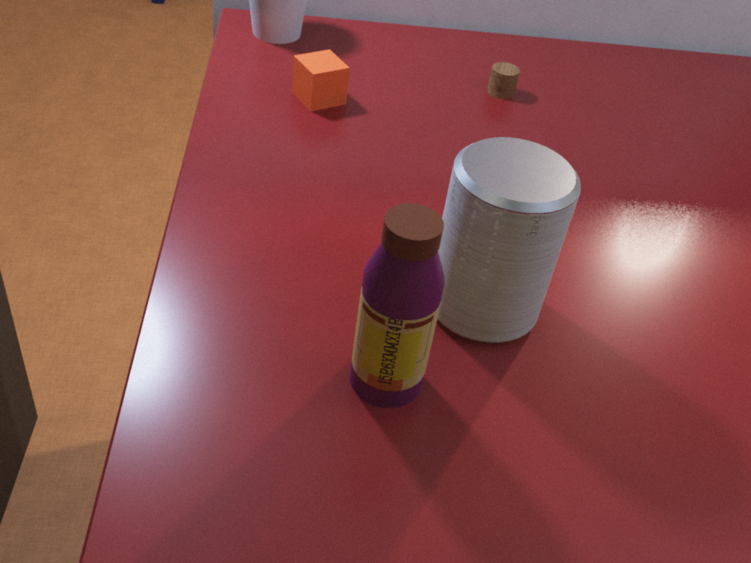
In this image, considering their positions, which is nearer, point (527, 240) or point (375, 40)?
point (527, 240)

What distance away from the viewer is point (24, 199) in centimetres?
167.4

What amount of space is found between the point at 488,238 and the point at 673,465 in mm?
165

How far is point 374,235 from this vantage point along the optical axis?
0.587 meters

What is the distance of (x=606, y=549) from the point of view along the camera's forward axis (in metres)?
0.417

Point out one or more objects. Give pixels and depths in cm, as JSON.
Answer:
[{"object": "block", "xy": [320, 80], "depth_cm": 68.9}, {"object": "cylinder", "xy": [503, 80], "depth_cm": 74.7}]

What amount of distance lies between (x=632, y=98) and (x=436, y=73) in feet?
0.626

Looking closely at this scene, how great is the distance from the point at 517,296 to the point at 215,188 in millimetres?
248

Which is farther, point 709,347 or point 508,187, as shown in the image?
point 709,347

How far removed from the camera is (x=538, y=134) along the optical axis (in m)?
0.719

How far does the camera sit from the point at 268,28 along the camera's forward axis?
30.75 inches

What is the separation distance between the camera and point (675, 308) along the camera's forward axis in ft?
1.848

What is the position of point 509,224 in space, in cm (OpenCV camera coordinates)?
(7.4, -3.1, 45.1)

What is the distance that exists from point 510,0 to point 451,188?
455 millimetres

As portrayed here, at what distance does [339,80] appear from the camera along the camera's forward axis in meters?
0.701

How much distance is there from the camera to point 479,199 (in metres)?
0.451

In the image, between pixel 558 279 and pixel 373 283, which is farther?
pixel 558 279

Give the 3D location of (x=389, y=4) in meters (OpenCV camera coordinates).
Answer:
(0.014, -0.287, 0.849)
